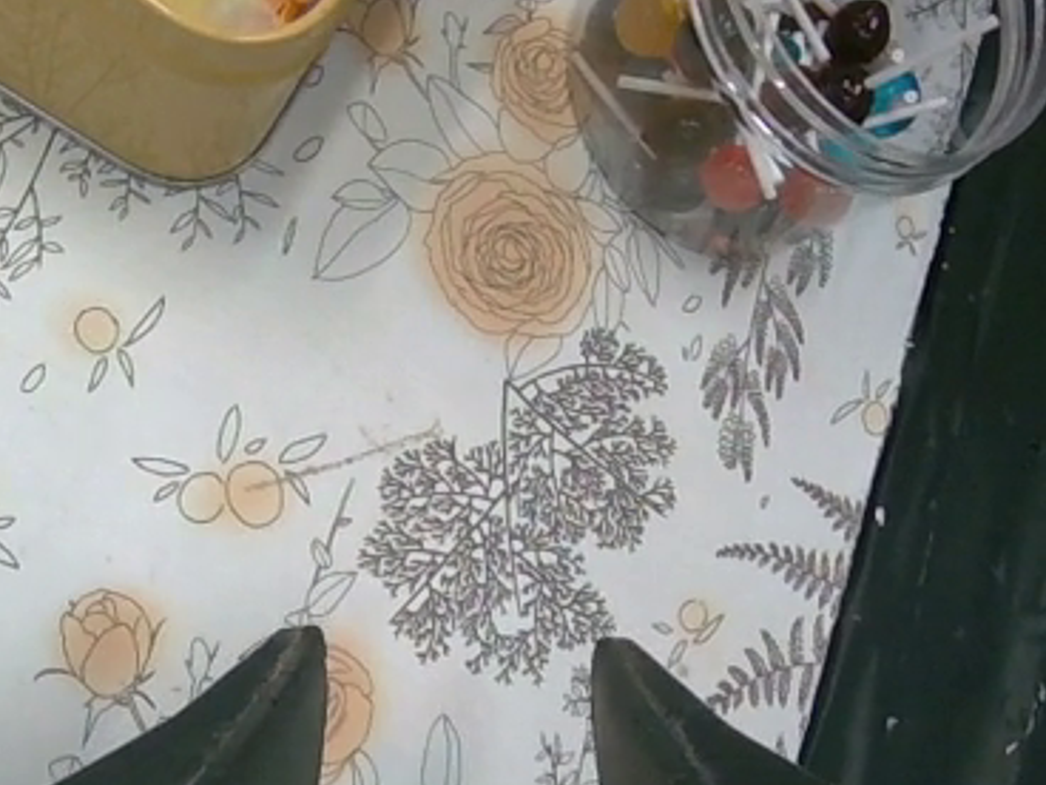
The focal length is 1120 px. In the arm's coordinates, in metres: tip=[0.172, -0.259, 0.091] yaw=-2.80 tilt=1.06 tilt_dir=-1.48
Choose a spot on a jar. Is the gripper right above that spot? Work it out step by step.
Jar: pixel (825, 29)
Going straight down, the gripper lands at: (309, 661)
Gap right in the picture ~ 0.109 m
Gap up in the picture ~ 0.143 m
Picture right, in the arm's axes = (cos(yaw), sin(yaw)) = (cos(-2.80), sin(-2.80)) = (-0.942, -0.335)
Picture up, in the arm's axes = (-sin(yaw), cos(yaw)) = (0.335, -0.942)
Move = gap right * picture right + gap up * picture up = 0.109 * (-0.942, -0.335) + 0.143 * (0.335, -0.942) = (-0.055, -0.171) m
New position = tip + move = (0.172, -0.259) + (-0.055, -0.171) = (0.117, -0.430) m
Length of the move = sqrt((-0.055)**2 + (-0.171)**2) = 0.180 m
Lined up (within 0.02 m)? 0.180 >= 0.02, so no
